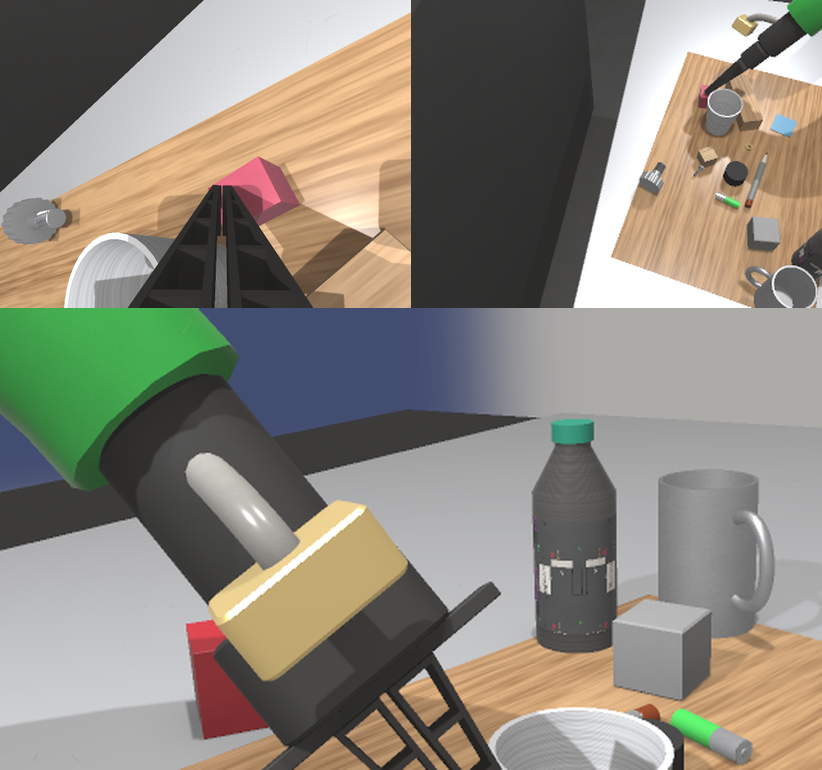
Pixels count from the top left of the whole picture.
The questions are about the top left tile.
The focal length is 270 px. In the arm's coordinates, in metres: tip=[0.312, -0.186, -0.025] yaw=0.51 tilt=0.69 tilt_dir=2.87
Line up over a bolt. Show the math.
Bolt: at (32, 221)
Spot straight below the gripper: (227, 196)
Offset right in the image ≈ -0.227 m
Offset up in the image ≈ -0.016 m
Image right, in the arm's axes = (cos(yaw), sin(yaw)) = (cos(0.51), sin(0.51)) = (0.873, 0.488)
Image up, in the arm's axes = (-sin(yaw), cos(yaw)) = (-0.488, 0.873)
Move = offset right × image right + offset up × image up = -0.227 × (0.873, 0.488) + (-0.016) × (-0.488, 0.873) = (-0.190, -0.125) m
Goal = tip + move = (0.312, -0.186) + (-0.190, -0.125) = (0.122, -0.311) m
Length of the move = √((-0.190)² + (-0.125)²) = 0.227 m
Lined up already (within 0.02 m)? 0.227 ≥ 0.02, so no
